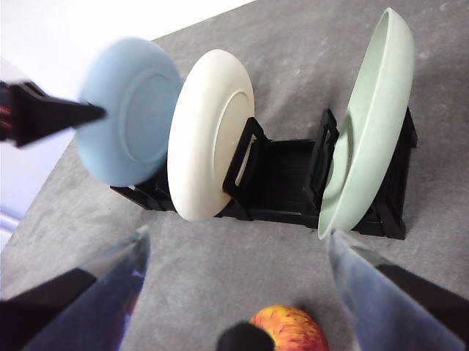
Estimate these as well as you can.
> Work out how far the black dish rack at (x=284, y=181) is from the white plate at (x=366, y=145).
22.6 cm
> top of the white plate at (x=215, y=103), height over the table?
18.8 cm
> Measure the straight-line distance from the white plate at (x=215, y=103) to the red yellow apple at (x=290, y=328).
20.9 cm
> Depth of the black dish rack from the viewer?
42.6 cm
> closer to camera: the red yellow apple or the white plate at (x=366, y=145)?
The white plate
